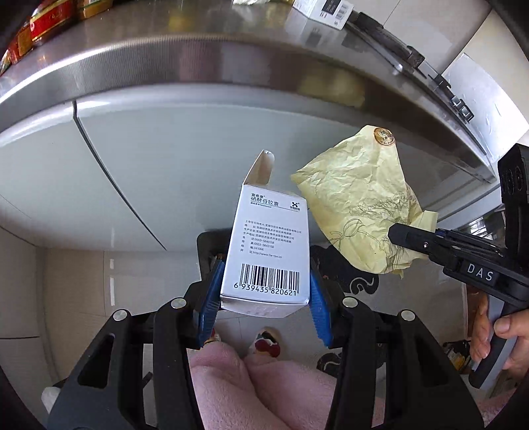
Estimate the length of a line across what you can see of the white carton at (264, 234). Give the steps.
Real size ≈ 4.3 cm
Opposite edges: (232, 227), (309, 246)
Size in the image = √((309 − 232)² + (246 − 227)²) = 79 px
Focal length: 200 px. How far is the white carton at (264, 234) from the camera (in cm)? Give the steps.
Distance from the camera = focal length × real size ÷ size in the image = 200 × 4.3 ÷ 79 = 10.9 cm
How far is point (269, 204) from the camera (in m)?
0.12
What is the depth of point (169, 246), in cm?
64.0
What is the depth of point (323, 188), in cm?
18.1
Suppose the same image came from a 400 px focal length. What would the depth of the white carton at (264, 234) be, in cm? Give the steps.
Distance from the camera = focal length × real size ÷ size in the image = 400 × 4.3 ÷ 79 = 21.8 cm
